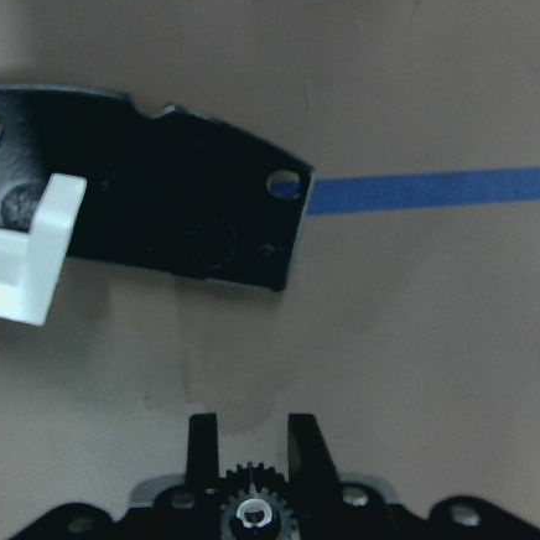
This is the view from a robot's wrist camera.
[request] Compute the distance from the fingertips to the small black ribbed gear @ x=249, y=483. A rough figure will do. Answer in a sentence.
[reply] The gap is 21 millimeters.
